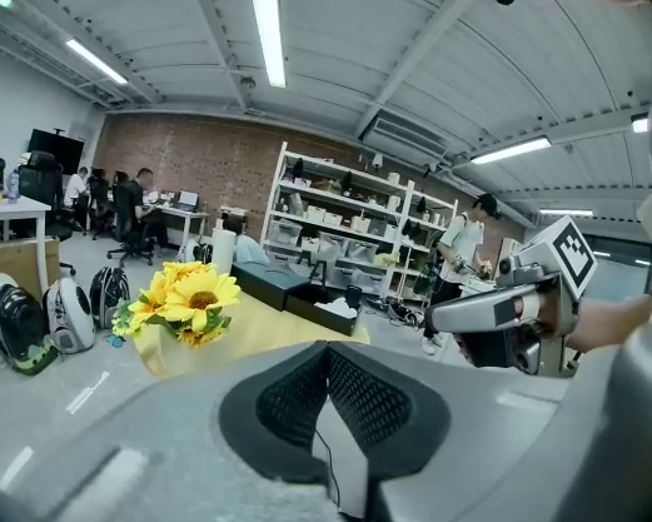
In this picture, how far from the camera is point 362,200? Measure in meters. Maybe 2.8 m.
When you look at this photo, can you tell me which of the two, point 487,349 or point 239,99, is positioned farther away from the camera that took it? The farther one is point 239,99.
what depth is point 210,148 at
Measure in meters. Somewhere near 2.7 m.
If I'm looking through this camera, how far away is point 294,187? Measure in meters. 2.5 m.
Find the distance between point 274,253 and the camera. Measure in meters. Approximately 2.6 m.
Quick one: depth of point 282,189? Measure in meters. 2.7 m from the camera.
